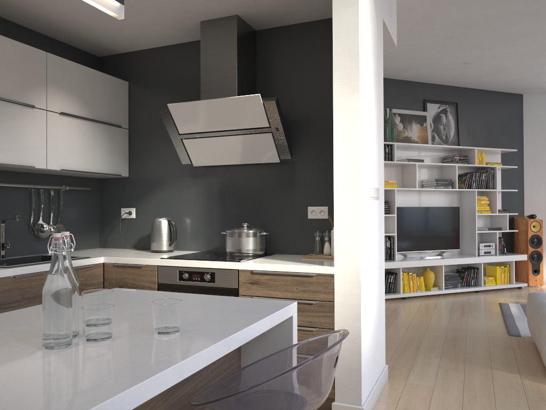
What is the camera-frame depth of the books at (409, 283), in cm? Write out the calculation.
Opposite edges: (409, 272), (409, 292)
True size across the view ≈ 26.3 cm
Size in the image = 292 - 272 = 20 px
Focal length ≈ 470 px
Depth = focal length · true size / size in the image = 470 · 26.3 / 20 = 618.0 cm
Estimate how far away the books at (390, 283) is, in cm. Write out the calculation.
Opposite edges: (389, 271), (389, 293)
True size across the view ≈ 28.2 cm
Size in the image = 293 - 271 = 22 px
Depth = focal length · true size / size in the image = 470 · 28.2 / 22 = 602.5 cm
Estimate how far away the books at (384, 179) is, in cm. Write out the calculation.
Opposite edges: (384, 168), (384, 186)
True size across the view ≈ 23.3 cm
Size in the image = 186 - 168 = 18 px
Depth = focal length · true size / size in the image = 470 · 23.3 / 18 = 608.4 cm
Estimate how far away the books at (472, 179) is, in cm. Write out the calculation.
Opposite edges: (473, 172), (471, 188)
True size across the view ≈ 23.8 cm
Size in the image = √((473 - 471)² + (188 - 172)²) = 16 px
Depth = focal length · true size / size in the image = 470 · 23.8 / 16 = 699.1 cm
